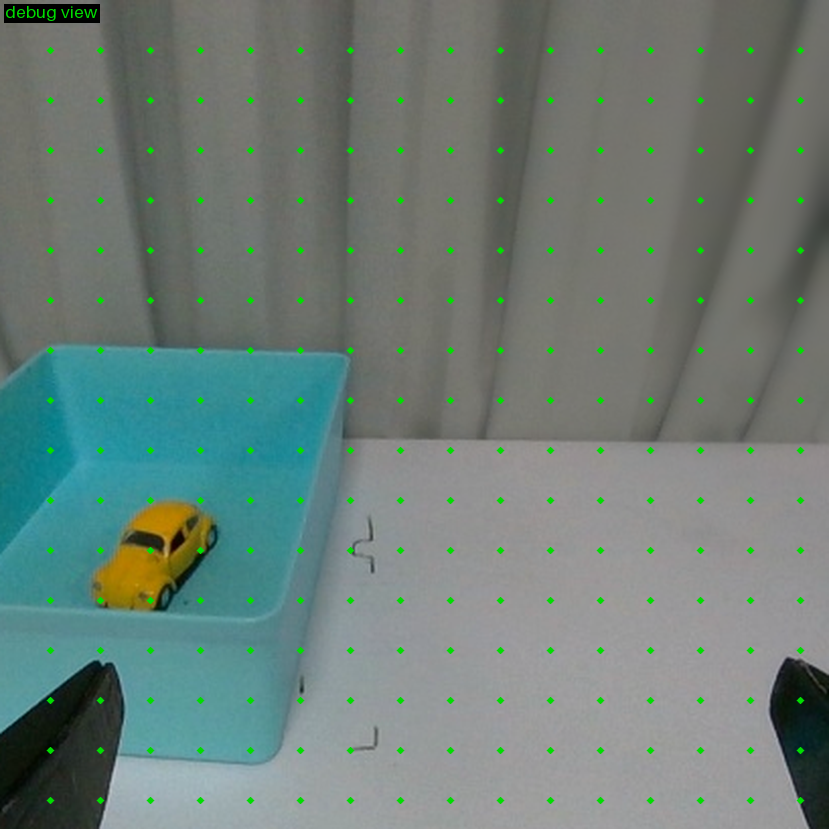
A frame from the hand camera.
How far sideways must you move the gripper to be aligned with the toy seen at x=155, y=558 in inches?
5.0 left
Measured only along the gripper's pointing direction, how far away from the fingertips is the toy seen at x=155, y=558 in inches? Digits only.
12.2
